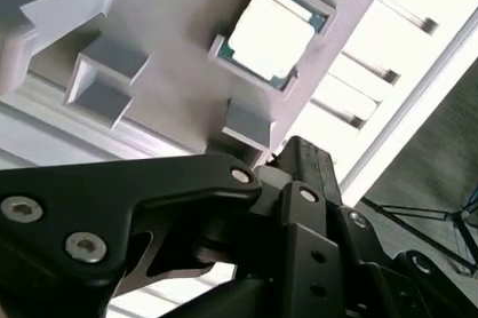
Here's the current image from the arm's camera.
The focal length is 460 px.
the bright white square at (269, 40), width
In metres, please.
I'd say 0.043 metres.
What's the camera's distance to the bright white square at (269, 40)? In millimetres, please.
Approximately 277 millimetres.
